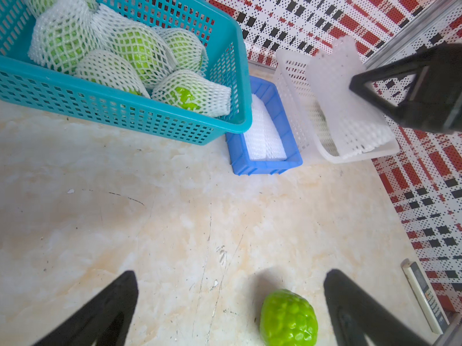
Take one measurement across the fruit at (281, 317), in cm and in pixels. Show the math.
Real size: about 7.2 cm
Opposite edges: (260, 317), (316, 317)
Size in pixels = 316 - 260 = 56 px
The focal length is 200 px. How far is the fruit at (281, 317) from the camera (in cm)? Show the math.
Distance from the camera = focal length * real size / size in pixels = 200 * 7.2 / 56 = 25.7 cm
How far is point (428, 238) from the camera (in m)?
0.582
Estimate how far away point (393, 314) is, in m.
0.417
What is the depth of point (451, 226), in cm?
54.1
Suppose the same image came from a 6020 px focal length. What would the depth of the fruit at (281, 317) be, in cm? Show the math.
Distance from the camera = focal length * real size / size in pixels = 6020 * 7.2 / 56 = 774.0 cm
